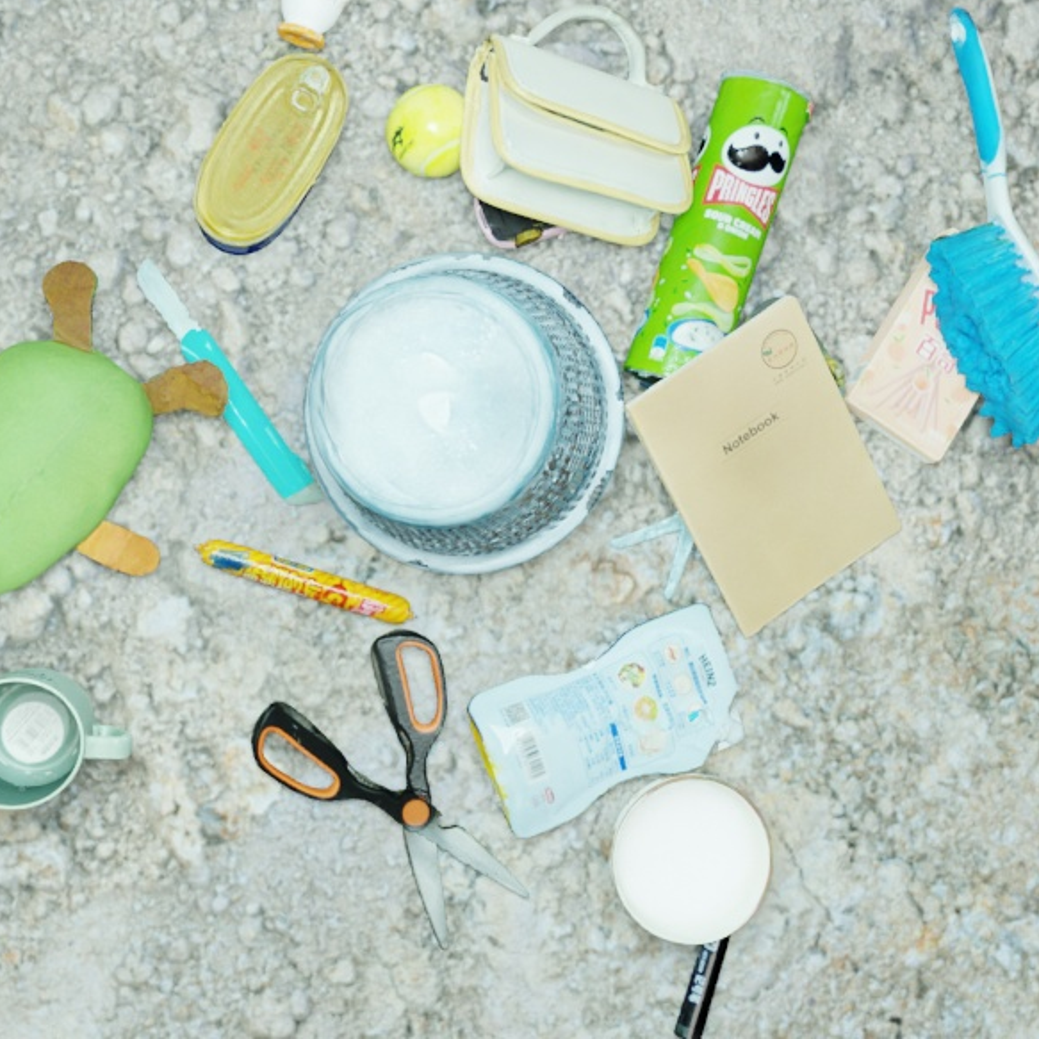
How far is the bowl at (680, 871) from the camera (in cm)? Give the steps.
Opposite edges: (691, 775), (691, 945)
True size parallel to the image plane: about 11.9 cm
Apparent size = 945 - 775 = 170 px
Focal length: about 1640 px
Distance = focal length * true size / apparent size = 1640 * 11.9 / 170 = 114.8 cm
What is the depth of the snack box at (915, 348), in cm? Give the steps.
Opposite edges: (928, 262), (848, 405)
True size parallel to the image plane: about 12.1 cm
Apparent size = sqrt((928 - 848)^2 + (405 - 262)^2) = 164 px
Distance = focal length * true size / apparent size = 1640 * 12.1 / 164 = 121.0 cm
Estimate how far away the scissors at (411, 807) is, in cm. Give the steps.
Opposite edges: (372, 647), (524, 894)
True size parallel to the image plane: about 20.3 cm
Apparent size = sqrt((524 - 372)^2 + (894 - 647)^2) = 290 px
Distance = focal length * true size / apparent size = 1640 * 20.3 / 290 = 114.8 cm
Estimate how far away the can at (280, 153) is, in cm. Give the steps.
Opposite edges: (330, 64), (210, 243)
True size parallel to the image plane: about 15.1 cm
Apparent size = sqrt((330 - 210)^2 + (243 - 64)^2) = 216 px
Distance = focal length * true size / apparent size = 1640 * 15.1 / 216 = 114.6 cm
